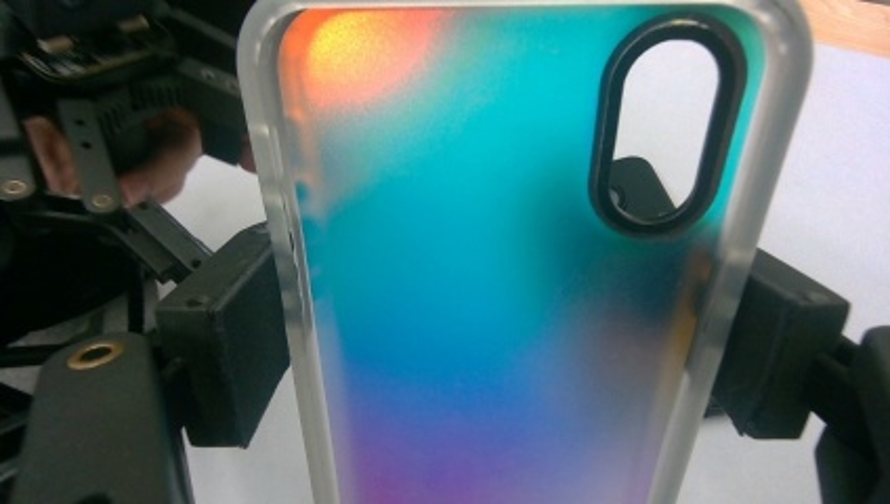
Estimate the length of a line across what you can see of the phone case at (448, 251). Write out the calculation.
True span ≈ 8.1 cm
Opposite edges: (276, 251), (752, 251)
Span in the image = 752 - 276 = 476 px
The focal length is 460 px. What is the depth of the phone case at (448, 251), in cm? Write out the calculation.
Depth = focal length · true span / span in the image = 460 · 8.1 / 476 = 7.8 cm
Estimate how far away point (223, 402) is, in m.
0.072
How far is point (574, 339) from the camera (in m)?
0.084
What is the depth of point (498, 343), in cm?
8.5
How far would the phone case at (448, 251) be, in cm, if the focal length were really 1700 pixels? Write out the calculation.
Depth = focal length · true span / span in the image = 1700 · 8.1 / 476 = 28.9 cm
